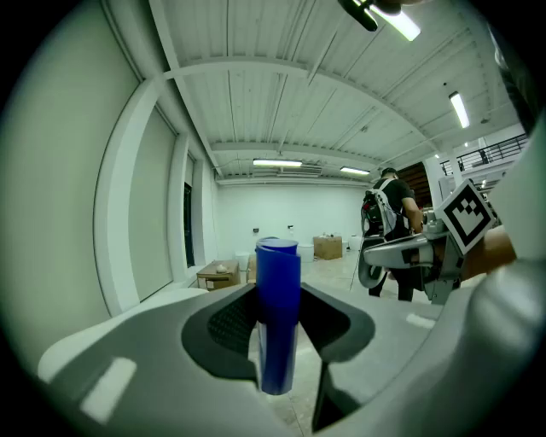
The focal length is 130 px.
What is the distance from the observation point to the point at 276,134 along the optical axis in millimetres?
2238

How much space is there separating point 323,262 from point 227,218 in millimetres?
2948

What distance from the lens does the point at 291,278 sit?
0.087m

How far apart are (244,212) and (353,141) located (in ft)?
11.059

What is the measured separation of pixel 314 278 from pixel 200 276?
6.316ft

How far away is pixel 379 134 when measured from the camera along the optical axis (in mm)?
1992

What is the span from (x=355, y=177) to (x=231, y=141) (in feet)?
14.782

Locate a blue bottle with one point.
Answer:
(279, 317)

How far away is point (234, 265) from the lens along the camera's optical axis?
5.723 feet

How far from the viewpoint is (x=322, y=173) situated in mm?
4083

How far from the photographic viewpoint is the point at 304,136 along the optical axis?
233.0 centimetres

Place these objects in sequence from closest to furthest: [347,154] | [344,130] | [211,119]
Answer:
[211,119], [344,130], [347,154]

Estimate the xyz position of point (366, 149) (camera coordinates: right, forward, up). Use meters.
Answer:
(2.336, 2.639, 1.807)

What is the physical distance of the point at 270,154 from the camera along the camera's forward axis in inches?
112.36

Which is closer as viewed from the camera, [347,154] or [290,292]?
[290,292]

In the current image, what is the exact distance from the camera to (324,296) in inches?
3.02

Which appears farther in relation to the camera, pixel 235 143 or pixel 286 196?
pixel 286 196

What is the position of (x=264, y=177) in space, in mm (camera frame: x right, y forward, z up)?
(-299, 3515, 1225)
